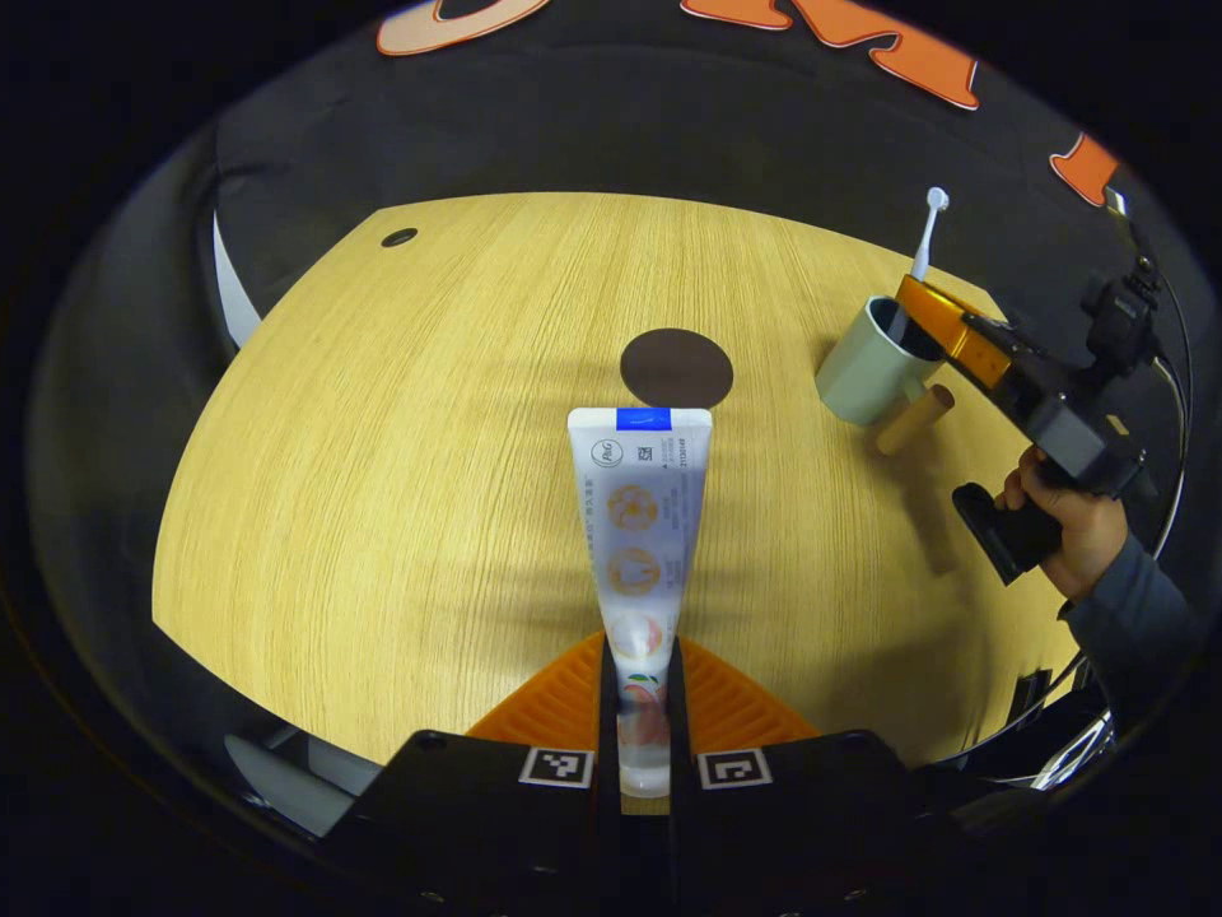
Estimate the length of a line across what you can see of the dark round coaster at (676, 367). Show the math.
Physical span ≈ 9.5 cm
Edges: (620, 368), (732, 368)
Span in pixels = 732 - 620 = 112 px
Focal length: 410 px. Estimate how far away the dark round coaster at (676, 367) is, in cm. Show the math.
Depth = focal length * physical span / span in pixels = 410 * 9.5 / 112 = 34.8 cm
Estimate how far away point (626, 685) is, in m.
0.120
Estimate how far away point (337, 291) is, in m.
0.368
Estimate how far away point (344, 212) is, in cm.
41.7
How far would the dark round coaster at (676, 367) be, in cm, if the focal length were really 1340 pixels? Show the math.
Depth = focal length * physical span / span in pixels = 1340 * 9.5 / 112 = 113.7 cm
